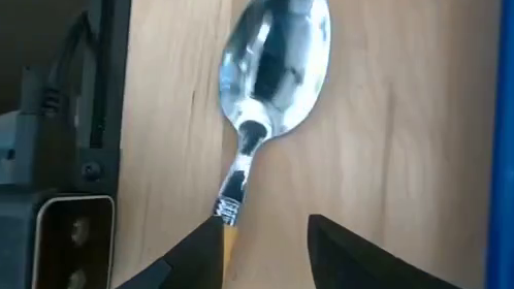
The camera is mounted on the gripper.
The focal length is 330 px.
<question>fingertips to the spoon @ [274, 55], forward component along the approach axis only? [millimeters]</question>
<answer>about 41 millimeters</answer>
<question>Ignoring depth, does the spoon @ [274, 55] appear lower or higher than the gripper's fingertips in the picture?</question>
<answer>higher</answer>
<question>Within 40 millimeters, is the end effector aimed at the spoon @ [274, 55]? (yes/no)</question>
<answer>no</answer>
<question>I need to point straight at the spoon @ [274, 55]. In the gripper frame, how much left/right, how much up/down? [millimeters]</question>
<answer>right 6 millimeters, up 53 millimeters</answer>
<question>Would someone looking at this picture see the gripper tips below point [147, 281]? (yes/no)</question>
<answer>no</answer>
